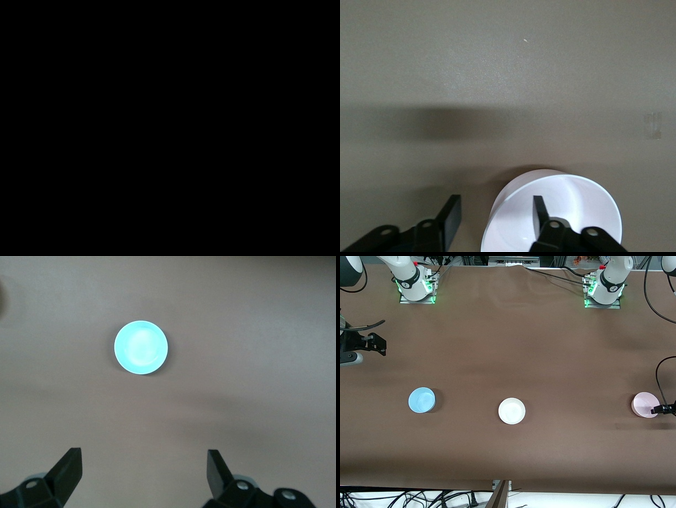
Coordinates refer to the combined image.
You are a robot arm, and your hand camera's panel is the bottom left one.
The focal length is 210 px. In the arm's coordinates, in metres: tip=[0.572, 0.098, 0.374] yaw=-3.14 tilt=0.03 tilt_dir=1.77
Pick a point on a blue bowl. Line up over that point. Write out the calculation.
Blue bowl: pixel (141, 348)
Going straight down, the gripper lands at: (153, 378)
Gap right in the image ≈ -0.030 m
Gap up in the image ≈ 0.076 m
Image right, in the arm's axes = (cos(yaw), sin(yaw)) = (cos(-3.14), sin(-3.14)) = (-1.000, -0.002)
Image up, in the arm's axes = (-sin(yaw), cos(yaw)) = (0.002, -1.000)
Move = gap right × image right + gap up × image up = -0.030 × (-1.000, -0.002) + 0.076 × (0.002, -1.000) = (0.030, -0.076) m
New position = tip + move = (0.572, 0.098) + (0.030, -0.076) = (0.602, 0.022) m
Distance to move = √(0.030² + (-0.076)²) = 0.082 m
Lined up already (within 0.02 m)? 0.082 ≥ 0.02, so no
